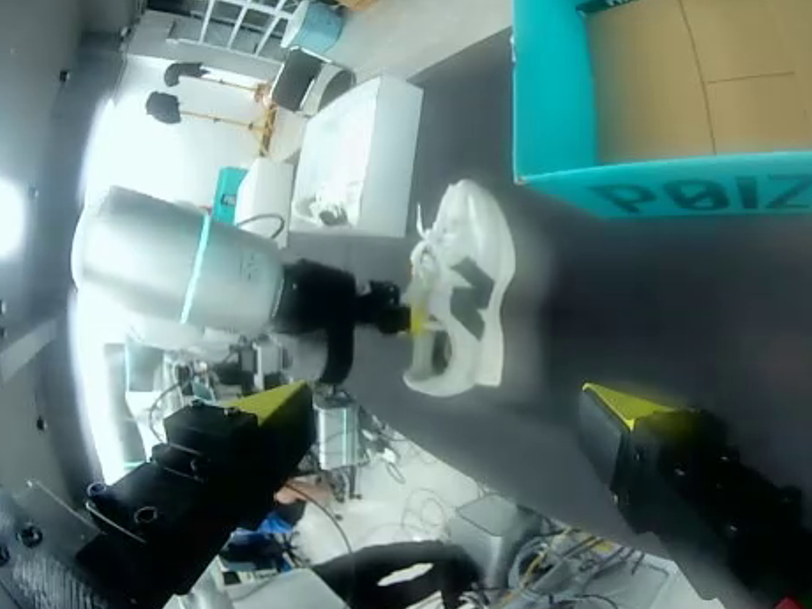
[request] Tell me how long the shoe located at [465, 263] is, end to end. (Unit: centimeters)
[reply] Estimated 27 centimeters.
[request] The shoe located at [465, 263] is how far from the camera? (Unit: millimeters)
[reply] Roughly 457 millimeters.
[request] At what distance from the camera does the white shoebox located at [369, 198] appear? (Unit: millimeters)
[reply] Roughly 612 millimeters.
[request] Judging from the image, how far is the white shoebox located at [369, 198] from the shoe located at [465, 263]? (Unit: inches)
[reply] That's roughly 10 inches.
